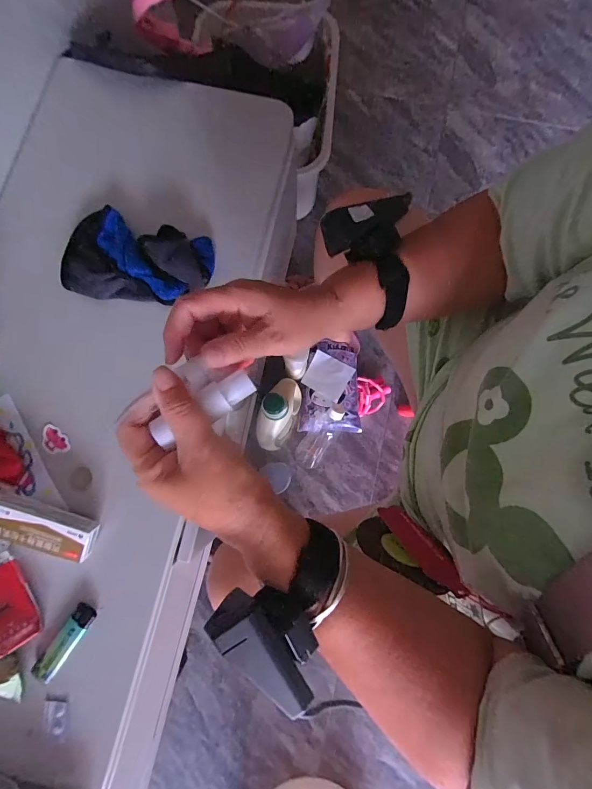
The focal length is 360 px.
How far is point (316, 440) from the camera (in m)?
0.70
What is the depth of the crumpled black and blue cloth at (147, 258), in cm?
41.5
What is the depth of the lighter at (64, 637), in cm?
35.8
